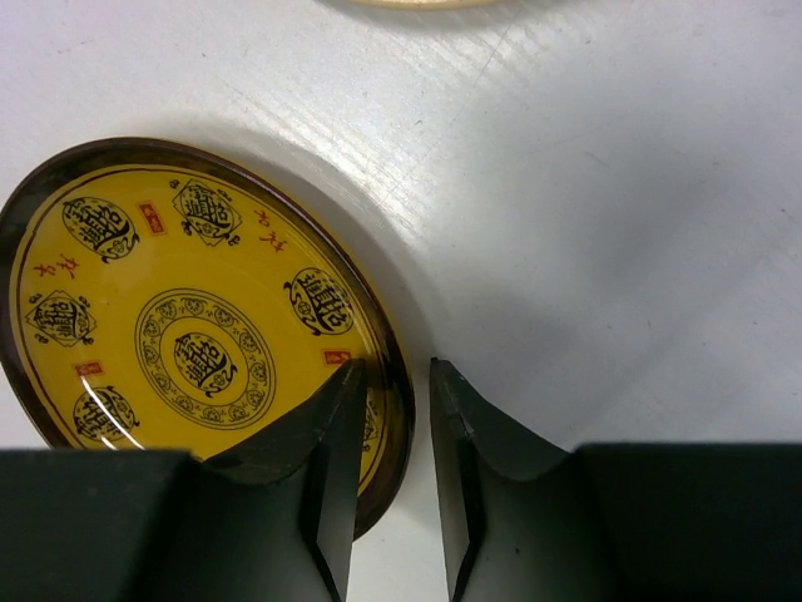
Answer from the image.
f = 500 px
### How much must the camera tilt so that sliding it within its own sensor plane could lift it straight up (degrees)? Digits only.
63

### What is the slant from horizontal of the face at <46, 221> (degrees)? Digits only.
24

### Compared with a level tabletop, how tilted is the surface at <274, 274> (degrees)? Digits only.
5

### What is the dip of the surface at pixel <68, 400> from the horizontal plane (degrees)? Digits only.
22

